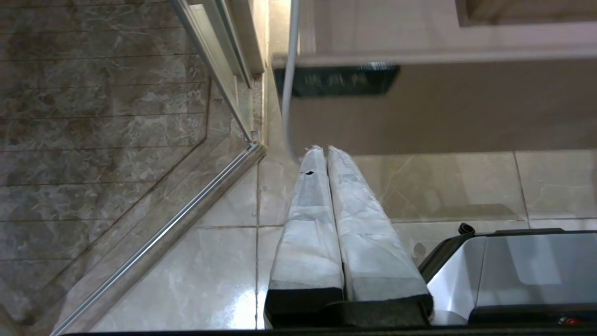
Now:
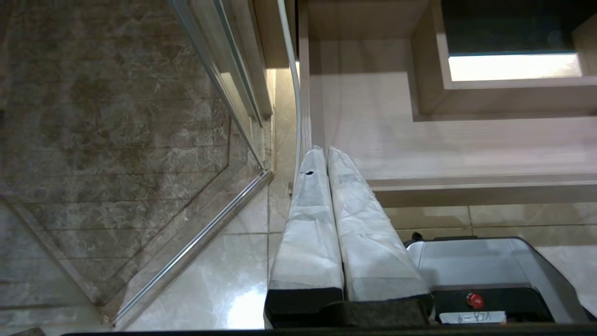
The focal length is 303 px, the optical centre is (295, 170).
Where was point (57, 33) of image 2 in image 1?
out of view
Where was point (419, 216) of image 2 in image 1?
[457, 204]
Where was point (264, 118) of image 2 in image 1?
[253, 76]
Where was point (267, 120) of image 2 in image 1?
[258, 80]
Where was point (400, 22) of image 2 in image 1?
out of view
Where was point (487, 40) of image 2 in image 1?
out of view
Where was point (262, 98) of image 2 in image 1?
[248, 45]
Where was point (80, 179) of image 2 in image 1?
[13, 157]
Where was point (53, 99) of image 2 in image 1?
out of view
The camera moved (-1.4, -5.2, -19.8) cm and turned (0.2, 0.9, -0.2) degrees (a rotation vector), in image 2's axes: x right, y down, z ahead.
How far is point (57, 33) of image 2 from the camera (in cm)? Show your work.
In image 1: out of view, so can't triangulate
Estimated depth ≈ 94.3 cm
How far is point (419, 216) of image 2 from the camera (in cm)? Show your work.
In image 1: (457, 204)
Lens distortion: small
Corrected for the turn = (457, 204) rotated by (-0.2, -0.9, 0.2) degrees = (451, 205)
Disparity in x = 451 - 419 = 32 px
Pixels from centre = 451 - 295 = 156 px
Depth = (focal length * move right - pixels from centre * move ahead) / disparity = (303 * (-1.4) - 156 * (-19.8)) / 32 = (-424.2 - (-3088.8)) / 32 = 2664.6 / 32 = 83.3 cm
